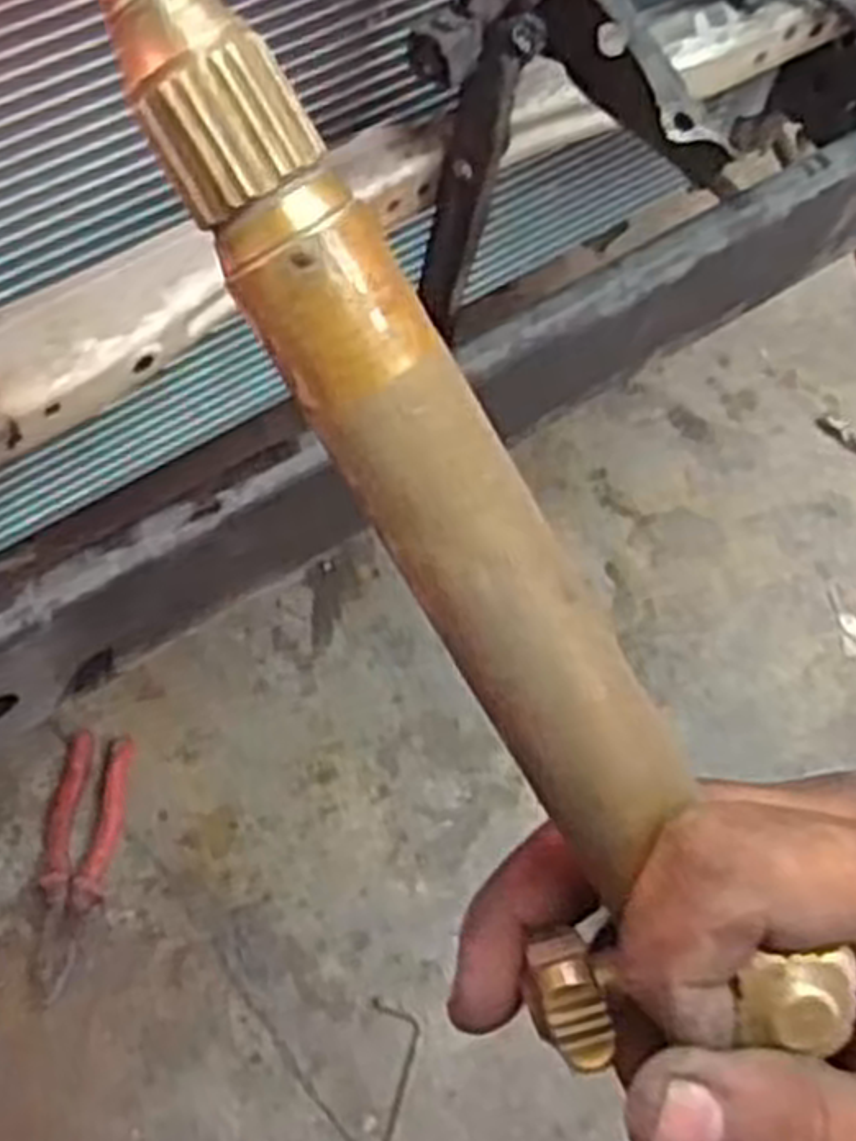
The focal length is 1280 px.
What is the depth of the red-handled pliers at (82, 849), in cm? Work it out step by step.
Opposite edges: (88, 729), (49, 1001)
Physical size across the line of sight ~ 20.2 cm
Size in pixels = sqrt((88 - 49)**2 + (1001 - 729)**2) = 275 px
Distance from the camera = focal length * physical size / size in pixels = 1280 * 20.2 / 275 = 94.0 cm
